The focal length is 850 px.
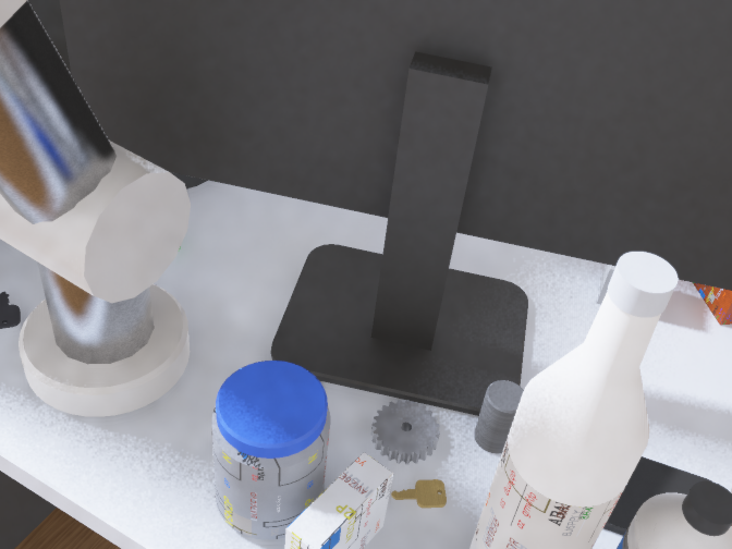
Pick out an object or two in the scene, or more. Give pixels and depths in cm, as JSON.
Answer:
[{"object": "jar", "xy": [269, 447], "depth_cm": 54.0}, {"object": "cylinder", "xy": [497, 415], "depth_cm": 65.6}, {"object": "gear", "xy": [405, 431], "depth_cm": 68.2}, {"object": "monitor", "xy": [556, 163], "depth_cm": 62.9}]

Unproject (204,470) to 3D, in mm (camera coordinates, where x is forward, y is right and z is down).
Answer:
(655, -124, 150)

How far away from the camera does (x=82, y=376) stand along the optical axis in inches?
26.23

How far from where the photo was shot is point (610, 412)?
17.62 inches

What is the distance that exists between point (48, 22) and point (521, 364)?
2.243 feet

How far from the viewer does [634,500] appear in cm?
65.8

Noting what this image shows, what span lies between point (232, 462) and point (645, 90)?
375mm

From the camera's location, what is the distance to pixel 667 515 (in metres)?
0.519

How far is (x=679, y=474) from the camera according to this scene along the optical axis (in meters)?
0.680

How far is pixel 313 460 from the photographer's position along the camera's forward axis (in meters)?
0.566

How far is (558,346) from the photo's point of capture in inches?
30.85

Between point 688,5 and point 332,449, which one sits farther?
point 332,449

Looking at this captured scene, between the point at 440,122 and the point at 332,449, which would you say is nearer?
the point at 440,122

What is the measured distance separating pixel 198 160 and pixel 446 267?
22.1 centimetres

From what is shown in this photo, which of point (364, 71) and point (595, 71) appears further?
point (364, 71)

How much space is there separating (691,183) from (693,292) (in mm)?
275

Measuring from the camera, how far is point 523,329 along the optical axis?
782 millimetres

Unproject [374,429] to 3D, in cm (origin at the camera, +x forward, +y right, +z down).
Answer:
(68.6, 0.7, 12.6)
